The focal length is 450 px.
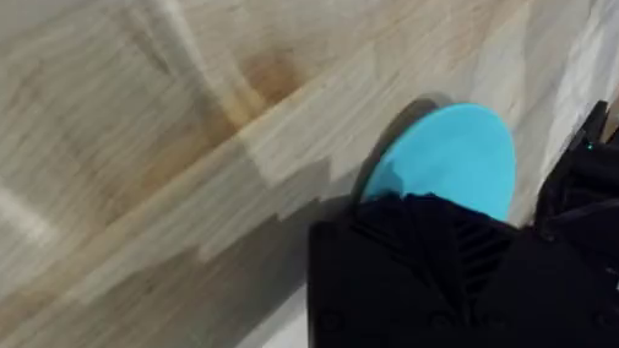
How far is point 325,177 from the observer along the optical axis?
0.176 m

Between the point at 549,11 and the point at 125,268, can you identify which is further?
the point at 549,11

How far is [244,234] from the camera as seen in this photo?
0.151 meters

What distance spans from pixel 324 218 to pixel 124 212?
91 mm

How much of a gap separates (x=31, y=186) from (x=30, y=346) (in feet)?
0.134

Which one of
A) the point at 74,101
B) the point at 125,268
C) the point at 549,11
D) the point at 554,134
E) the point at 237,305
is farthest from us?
the point at 554,134

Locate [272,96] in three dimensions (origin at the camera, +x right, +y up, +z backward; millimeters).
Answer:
(-12, 24, -140)

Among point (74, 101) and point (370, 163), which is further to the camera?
point (370, 163)

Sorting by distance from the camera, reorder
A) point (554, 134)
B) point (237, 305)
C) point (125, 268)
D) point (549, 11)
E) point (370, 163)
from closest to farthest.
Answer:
point (125, 268) → point (237, 305) → point (370, 163) → point (549, 11) → point (554, 134)

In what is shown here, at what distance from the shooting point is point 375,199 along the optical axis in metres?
0.199

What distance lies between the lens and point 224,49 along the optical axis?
0.121 metres

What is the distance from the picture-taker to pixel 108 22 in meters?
0.095

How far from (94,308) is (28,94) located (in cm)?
5.8

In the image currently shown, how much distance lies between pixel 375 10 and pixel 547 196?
1.379 feet

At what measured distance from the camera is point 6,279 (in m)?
0.096

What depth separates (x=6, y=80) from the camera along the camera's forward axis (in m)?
0.085

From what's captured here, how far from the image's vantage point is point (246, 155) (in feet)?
0.458

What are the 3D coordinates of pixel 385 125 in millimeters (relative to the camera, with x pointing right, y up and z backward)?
(33, 21, -195)

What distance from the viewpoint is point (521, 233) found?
160mm

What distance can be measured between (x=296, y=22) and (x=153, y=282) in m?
0.088

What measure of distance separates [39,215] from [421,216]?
0.125 metres

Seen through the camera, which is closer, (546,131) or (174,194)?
(174,194)

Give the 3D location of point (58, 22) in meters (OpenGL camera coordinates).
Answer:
(-0.051, 0.030, -0.088)
